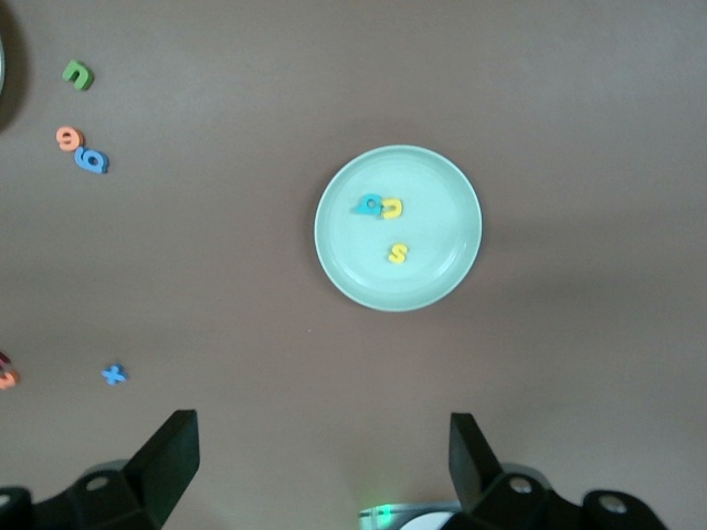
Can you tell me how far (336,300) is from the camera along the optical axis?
1.823 ft

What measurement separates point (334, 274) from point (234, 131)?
0.666 ft

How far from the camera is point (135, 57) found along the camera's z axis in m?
0.470

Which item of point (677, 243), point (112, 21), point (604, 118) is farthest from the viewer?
point (677, 243)

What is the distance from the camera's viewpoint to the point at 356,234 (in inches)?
20.61

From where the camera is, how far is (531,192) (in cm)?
52.0

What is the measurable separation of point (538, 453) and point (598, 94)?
0.498m

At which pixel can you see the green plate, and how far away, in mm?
(442, 283), 533 mm

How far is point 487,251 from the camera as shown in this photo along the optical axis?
0.540 m

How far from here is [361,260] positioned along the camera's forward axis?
20.98 inches

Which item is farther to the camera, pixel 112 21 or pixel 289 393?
pixel 289 393

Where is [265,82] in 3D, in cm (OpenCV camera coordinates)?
(-10.2, -20.8, 48.0)

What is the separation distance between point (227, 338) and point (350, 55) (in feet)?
1.252

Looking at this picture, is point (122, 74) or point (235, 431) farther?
point (235, 431)

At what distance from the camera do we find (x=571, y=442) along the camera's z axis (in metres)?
0.627

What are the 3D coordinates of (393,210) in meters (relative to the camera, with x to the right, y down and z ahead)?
(0.045, -0.068, 0.514)

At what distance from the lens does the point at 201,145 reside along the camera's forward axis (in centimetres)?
49.7

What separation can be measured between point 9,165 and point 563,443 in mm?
821
